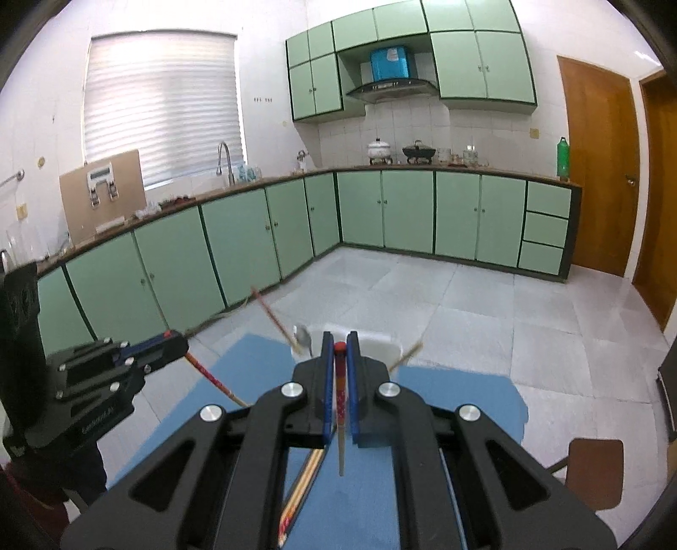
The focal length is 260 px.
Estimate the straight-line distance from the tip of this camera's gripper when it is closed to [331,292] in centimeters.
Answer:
166.8

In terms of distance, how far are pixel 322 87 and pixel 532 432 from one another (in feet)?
9.59

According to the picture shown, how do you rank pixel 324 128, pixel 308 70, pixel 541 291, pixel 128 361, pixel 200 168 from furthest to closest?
pixel 324 128 > pixel 308 70 > pixel 200 168 > pixel 541 291 > pixel 128 361

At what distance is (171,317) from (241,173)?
4.456ft

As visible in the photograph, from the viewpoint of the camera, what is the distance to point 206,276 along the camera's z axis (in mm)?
1438

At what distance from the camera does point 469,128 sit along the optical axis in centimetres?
187.2

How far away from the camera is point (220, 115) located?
172.2cm

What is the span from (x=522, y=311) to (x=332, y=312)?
1.21 metres

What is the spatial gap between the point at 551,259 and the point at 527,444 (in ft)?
4.88

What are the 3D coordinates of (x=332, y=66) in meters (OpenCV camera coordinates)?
(-0.067, -1.981, 1.854)

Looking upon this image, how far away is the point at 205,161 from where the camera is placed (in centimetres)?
175.1

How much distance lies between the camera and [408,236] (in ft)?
7.14

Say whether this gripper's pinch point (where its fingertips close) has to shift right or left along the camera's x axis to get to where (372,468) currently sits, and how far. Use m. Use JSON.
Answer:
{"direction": "right", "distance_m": 0.045}

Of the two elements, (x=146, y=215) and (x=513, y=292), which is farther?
(x=513, y=292)

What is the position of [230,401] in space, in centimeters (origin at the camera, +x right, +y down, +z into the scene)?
(-20.1, 23.0, 40.7)

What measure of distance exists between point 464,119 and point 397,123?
0.68 m

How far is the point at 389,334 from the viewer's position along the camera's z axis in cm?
133.0

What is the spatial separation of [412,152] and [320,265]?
4.232 ft

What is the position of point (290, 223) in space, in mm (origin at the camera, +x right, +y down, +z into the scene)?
(-370, -407, 1928)

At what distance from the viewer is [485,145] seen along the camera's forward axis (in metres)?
1.86

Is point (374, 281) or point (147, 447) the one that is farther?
point (374, 281)

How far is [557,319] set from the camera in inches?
45.83

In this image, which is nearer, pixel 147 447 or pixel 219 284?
pixel 147 447

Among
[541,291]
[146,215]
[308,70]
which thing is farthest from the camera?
[308,70]

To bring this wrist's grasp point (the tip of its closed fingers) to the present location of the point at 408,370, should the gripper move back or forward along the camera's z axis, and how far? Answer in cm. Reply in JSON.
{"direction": "forward", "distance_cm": 31.9}

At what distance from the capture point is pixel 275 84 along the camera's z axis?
205.0cm

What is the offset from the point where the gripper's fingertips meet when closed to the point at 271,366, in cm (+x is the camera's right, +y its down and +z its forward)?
(-13.8, 14.6, 36.2)
